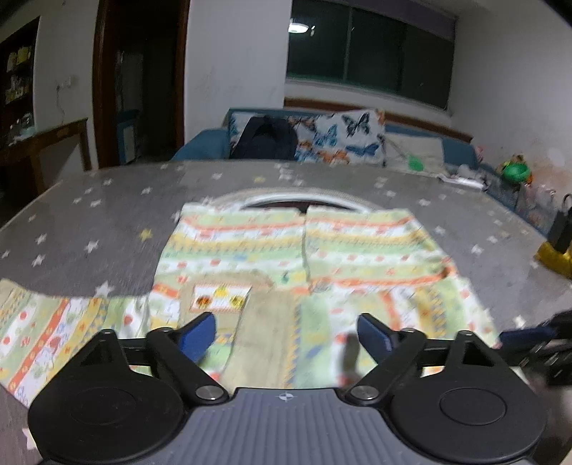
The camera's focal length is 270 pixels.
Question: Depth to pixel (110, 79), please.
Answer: Depth: 153.8 centimetres.

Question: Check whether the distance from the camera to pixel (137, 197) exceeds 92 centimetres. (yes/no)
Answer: no

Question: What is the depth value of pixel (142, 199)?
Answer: I'd say 37.6 centimetres.

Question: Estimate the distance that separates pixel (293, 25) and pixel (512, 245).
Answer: Just about 262.9 centimetres.

